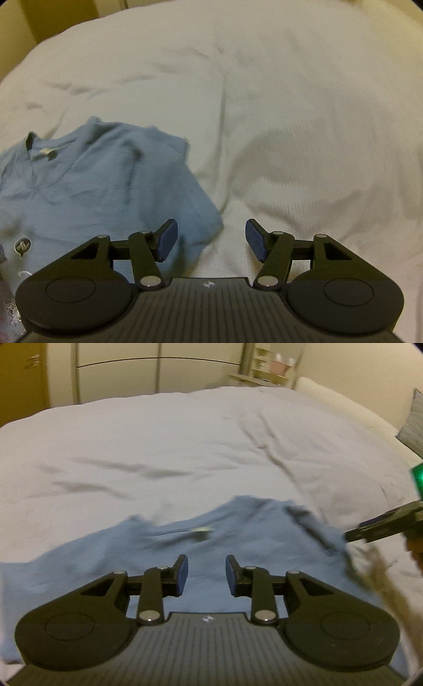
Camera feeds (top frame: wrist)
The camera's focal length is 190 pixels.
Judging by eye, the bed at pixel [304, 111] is 7.4 in from the camera.
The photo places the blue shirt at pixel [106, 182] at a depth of 7.4 in.
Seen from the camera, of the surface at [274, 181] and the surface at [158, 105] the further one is the surface at [158, 105].
